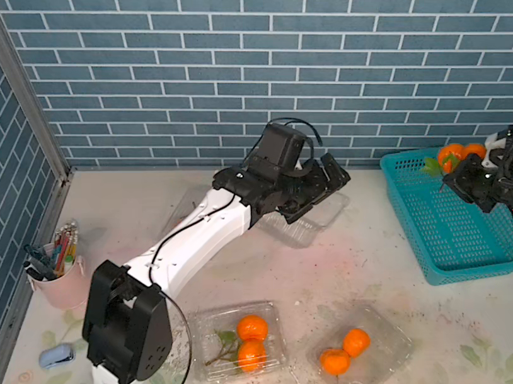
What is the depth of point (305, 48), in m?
1.00
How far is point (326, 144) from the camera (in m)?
1.21
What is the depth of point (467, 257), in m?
1.06
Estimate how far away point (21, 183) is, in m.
1.08
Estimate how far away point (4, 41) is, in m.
0.97
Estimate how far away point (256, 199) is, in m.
0.64
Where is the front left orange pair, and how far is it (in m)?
(246, 346), 0.872 m
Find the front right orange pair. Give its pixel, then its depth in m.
(356, 342), 0.882 m
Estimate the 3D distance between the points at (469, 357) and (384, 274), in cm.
23.4
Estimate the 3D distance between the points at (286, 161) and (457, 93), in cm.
61.6
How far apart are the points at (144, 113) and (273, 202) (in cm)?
60.0
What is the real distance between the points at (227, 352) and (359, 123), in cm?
64.2
